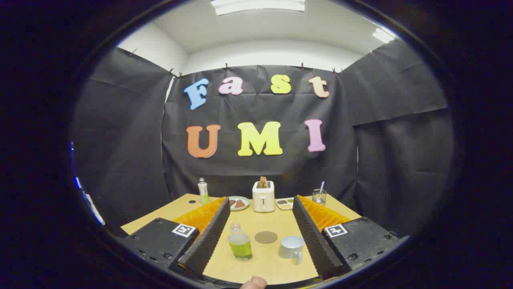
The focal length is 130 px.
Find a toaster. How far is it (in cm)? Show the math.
Location: (263, 195)
Endpoints: (252, 197), (274, 196)
Span in the image = sqrt((274 - 252)^2 + (197 - 196)^2) = 22 px
Physical span: about 12.0 cm
Distance = focal length * physical span / span in the image = 130 * 12.0 / 22 = 70.9 cm
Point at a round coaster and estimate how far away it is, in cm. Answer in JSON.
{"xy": [265, 237], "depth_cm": 39.6}
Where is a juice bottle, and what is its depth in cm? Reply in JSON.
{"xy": [239, 242], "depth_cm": 24.1}
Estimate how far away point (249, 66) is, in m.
1.05
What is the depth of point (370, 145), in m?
0.76
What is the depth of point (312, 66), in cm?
103.0
